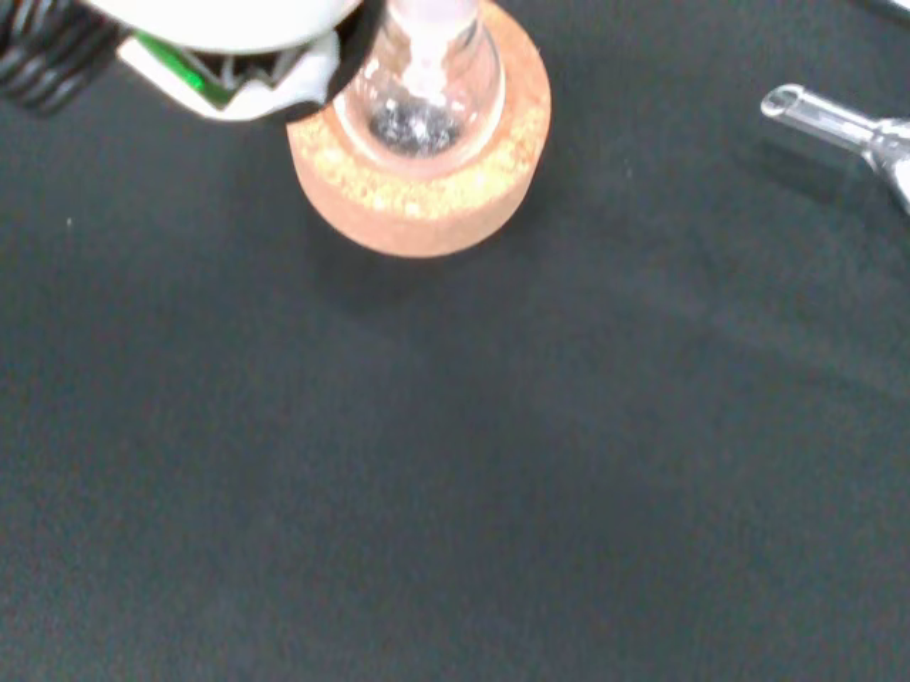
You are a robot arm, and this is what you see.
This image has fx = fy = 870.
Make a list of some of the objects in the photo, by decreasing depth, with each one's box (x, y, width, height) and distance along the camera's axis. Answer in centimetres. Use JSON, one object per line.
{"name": "clear glass flask", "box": [761, 84, 149, 129], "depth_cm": 28.7}
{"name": "round cork ring", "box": [287, 1, 265, 258], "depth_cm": 24.8}
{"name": "clear glass tube", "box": [334, 0, 171, 178], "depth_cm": 24.3}

